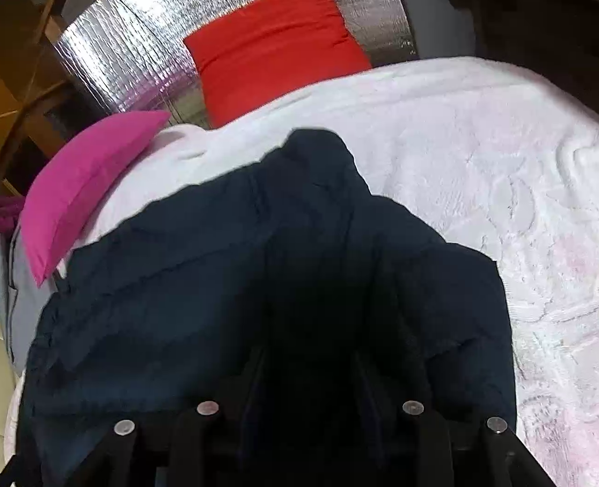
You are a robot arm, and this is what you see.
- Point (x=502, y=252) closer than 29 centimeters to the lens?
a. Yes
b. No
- a
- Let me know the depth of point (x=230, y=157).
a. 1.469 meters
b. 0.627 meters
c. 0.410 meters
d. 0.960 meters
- c
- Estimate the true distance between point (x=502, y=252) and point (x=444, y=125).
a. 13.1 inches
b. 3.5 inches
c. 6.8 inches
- c
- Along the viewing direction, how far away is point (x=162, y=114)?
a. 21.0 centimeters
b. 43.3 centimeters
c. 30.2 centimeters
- b
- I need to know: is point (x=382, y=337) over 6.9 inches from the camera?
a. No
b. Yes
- a
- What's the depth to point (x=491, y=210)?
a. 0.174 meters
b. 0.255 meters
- a
